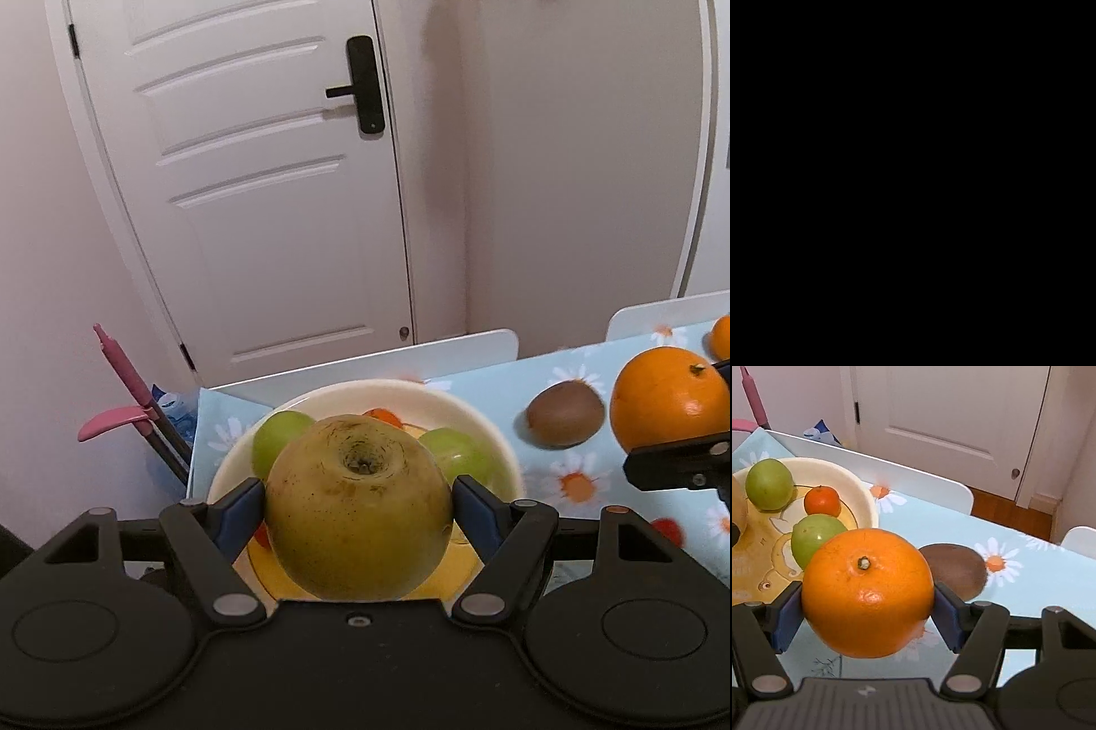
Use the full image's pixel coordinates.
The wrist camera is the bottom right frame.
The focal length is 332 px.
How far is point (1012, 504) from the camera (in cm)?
136.2
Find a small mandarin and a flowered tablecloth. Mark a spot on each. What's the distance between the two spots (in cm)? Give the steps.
Small mandarin: pixel (822, 501), depth ≈ 32.5 cm
Flowered tablecloth: pixel (1060, 574), depth ≈ 27.8 cm
Gap across the image ≈ 24.4 cm
Depth gap = 32.5 - 27.8 = 4.7 cm
Straight-line distance = sqrt(gap across the image^2 + depth gap^2) = sqrt(24.4^2 + 4.7^2) = 24.8 cm
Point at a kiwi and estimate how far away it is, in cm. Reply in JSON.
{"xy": [956, 572], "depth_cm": 26.2}
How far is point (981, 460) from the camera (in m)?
1.313
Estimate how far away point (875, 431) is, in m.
1.495
